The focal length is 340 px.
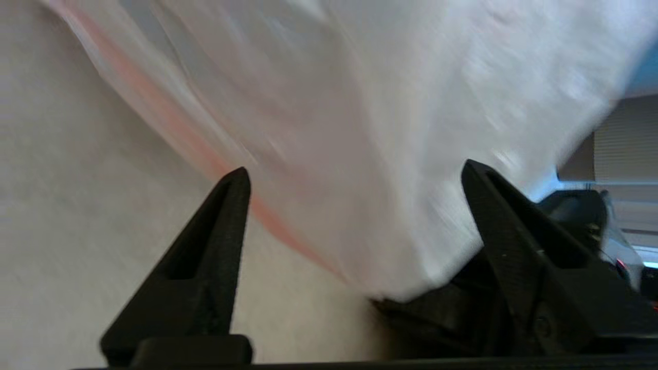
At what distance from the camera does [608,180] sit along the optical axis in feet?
3.185

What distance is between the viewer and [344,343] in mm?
432

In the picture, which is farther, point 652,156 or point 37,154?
point 652,156

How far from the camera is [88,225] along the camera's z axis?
24.9cm

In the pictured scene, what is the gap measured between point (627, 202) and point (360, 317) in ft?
4.708

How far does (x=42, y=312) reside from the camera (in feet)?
0.757

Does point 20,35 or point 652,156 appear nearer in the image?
point 20,35

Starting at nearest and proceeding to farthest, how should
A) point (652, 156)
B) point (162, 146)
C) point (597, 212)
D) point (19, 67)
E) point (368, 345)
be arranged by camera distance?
point (19, 67) → point (162, 146) → point (597, 212) → point (368, 345) → point (652, 156)

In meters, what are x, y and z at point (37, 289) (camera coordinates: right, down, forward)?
(-0.201, 0.070, 0.229)

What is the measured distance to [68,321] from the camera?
9.47 inches

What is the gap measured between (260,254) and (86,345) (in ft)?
0.521

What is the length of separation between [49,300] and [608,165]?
125.9 cm

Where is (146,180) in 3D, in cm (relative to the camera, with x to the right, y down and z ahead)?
(-15.1, -0.6, 27.7)

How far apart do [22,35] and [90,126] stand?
0.067 meters

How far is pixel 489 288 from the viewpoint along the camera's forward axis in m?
0.378

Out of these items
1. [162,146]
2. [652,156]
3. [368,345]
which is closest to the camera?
[162,146]

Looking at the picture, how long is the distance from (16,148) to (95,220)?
2.62 inches

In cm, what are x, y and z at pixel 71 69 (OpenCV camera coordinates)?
(-18.7, -8.6, 24.2)

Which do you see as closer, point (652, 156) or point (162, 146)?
point (162, 146)

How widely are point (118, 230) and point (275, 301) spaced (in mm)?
173

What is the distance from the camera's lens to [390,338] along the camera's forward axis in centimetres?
49.4

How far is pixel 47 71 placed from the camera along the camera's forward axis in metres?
0.233

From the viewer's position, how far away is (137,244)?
0.892 feet
